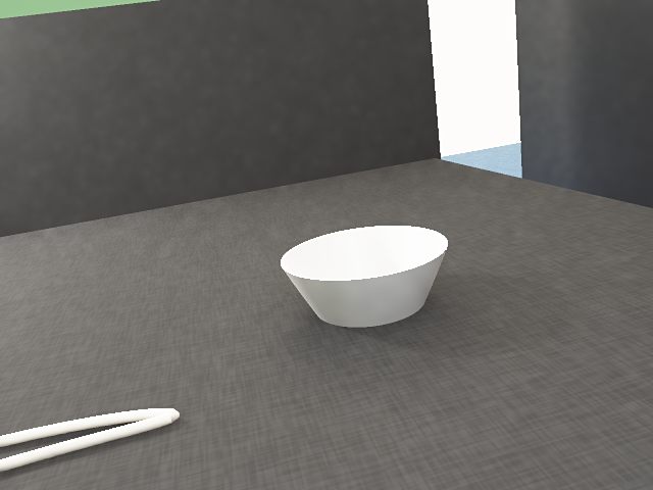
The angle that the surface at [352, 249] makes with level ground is 65 degrees.
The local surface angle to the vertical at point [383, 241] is 24 degrees.
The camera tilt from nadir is 74 degrees.
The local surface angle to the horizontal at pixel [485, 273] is 0 degrees.
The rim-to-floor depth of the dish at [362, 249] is 0.041m.
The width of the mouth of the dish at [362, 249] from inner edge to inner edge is 0.119m.
